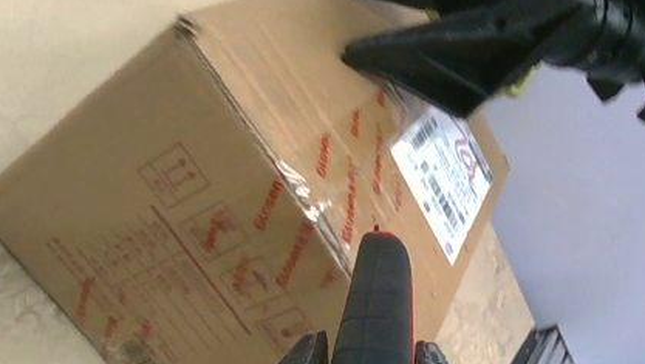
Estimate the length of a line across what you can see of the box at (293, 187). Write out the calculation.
True size ≈ 22.5 cm
Opposite edges: (103, 355), (398, 95)
Size in the image = √((398 - 103)² + (355 - 95)²) = 393 px
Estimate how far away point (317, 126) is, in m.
0.27
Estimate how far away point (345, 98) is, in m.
0.30
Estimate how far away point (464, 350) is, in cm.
72.5
